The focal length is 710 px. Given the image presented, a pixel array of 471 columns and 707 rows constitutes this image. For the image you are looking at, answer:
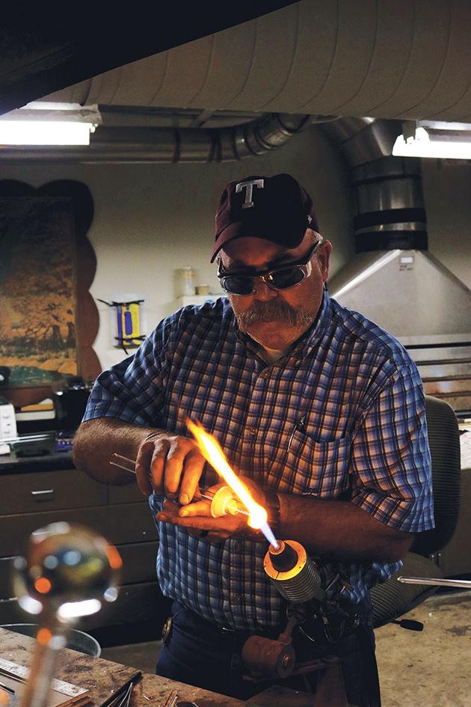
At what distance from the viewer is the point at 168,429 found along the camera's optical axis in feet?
6.43

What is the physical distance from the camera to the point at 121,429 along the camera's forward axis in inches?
73.7

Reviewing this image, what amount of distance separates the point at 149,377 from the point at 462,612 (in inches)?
124

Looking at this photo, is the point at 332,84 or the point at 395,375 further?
the point at 332,84

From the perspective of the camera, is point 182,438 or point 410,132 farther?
point 410,132

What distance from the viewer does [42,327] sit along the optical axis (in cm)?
472

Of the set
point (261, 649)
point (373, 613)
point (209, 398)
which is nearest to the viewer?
point (261, 649)

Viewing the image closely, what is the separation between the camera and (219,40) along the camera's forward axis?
285cm

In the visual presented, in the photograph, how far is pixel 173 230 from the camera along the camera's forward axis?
5.00 metres

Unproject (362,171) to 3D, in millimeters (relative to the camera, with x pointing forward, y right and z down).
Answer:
(5000, 886, -1271)

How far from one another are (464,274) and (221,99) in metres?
3.17

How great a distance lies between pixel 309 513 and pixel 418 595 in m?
1.09

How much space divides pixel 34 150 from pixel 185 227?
1.18 meters

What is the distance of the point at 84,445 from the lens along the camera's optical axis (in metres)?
1.95

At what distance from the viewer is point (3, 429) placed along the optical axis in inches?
175

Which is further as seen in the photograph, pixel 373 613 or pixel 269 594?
pixel 373 613

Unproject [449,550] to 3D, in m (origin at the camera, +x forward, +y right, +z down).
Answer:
(4.39, 1.32, 1.21)

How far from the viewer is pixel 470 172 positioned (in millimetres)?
5570

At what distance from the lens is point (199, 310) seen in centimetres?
203

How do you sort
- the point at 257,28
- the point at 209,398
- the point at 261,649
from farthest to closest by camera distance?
the point at 257,28
the point at 209,398
the point at 261,649

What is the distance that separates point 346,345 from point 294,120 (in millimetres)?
2769

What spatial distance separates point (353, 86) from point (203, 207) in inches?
80.1

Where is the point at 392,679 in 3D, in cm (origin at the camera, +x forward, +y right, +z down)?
(353, 78, 161)
